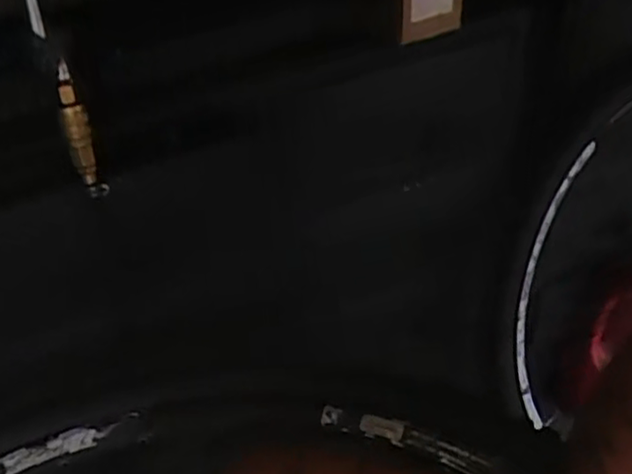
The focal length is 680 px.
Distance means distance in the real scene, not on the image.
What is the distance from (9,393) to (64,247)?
211 millimetres

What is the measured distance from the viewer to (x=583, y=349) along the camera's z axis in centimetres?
123.3

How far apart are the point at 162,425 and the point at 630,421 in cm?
33.9

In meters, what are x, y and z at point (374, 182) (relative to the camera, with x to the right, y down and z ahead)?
(0.069, -0.064, 0.802)

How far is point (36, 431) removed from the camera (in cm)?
57.8

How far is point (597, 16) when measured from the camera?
0.879 metres

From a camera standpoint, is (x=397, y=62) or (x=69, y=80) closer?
(x=69, y=80)

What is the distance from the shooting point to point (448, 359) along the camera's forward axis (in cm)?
97.0

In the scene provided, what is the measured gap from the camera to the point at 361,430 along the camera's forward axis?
0.500 m

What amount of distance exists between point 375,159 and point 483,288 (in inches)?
11.26

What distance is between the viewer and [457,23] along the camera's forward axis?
0.730 meters

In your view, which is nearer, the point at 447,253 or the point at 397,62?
the point at 397,62

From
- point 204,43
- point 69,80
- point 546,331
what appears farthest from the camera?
point 546,331

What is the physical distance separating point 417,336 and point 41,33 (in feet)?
2.181

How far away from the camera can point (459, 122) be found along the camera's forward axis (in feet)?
2.694

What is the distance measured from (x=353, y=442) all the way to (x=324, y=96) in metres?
0.319

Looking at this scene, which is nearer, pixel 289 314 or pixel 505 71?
pixel 505 71

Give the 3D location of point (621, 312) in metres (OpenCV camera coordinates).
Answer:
(0.488, 0.120, 1.080)

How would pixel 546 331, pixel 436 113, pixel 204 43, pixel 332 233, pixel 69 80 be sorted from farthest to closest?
pixel 546 331 > pixel 332 233 > pixel 436 113 > pixel 204 43 > pixel 69 80

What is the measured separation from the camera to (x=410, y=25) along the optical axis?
0.678 meters

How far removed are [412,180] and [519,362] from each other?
0.302 m

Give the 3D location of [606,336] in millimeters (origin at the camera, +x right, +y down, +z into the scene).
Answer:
(468, 161, 1088)

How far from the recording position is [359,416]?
50.5cm
